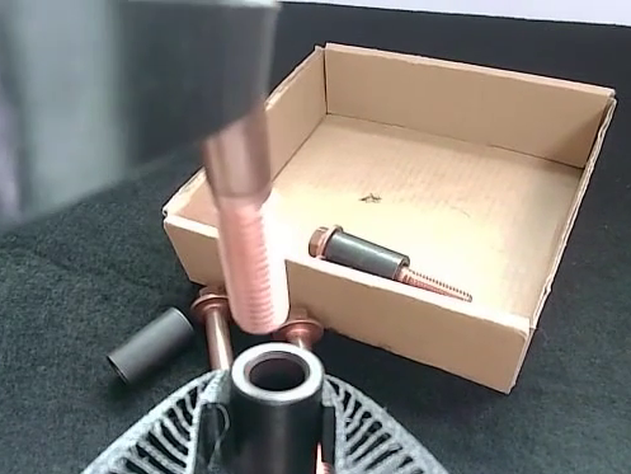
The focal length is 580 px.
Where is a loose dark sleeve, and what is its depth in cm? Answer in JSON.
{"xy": [151, 347], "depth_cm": 25.2}
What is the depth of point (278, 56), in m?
0.42
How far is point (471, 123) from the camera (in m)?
0.31
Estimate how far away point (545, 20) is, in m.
0.42
